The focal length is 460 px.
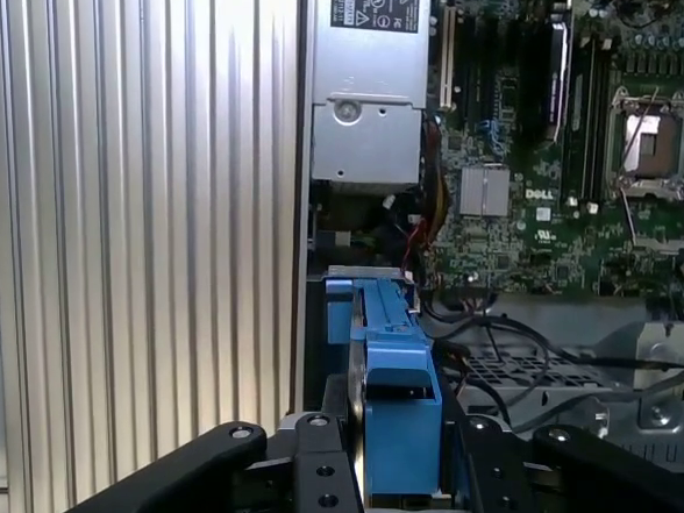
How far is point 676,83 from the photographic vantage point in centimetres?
41.4

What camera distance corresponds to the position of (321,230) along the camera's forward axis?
0.297 meters

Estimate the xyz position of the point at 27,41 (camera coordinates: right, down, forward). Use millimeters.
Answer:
(-281, -192, 416)

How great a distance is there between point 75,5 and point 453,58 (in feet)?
1.116

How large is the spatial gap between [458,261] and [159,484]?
36.4 cm

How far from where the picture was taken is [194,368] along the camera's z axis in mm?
444

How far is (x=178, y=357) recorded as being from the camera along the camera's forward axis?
1.450 ft

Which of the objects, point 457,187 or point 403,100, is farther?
point 457,187

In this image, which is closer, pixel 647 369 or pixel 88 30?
pixel 647 369

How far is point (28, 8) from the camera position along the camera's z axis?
415mm

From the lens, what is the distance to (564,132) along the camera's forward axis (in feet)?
1.351

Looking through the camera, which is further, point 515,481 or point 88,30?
point 88,30

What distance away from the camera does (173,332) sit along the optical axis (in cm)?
44.2

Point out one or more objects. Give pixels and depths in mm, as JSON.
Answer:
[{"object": "blue carrier", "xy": [393, 367], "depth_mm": 125}]

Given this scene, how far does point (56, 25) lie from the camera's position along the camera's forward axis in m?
0.417

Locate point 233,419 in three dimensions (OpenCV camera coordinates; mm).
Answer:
(-106, 159, 449)

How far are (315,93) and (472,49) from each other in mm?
214

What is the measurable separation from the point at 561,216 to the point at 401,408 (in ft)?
1.180
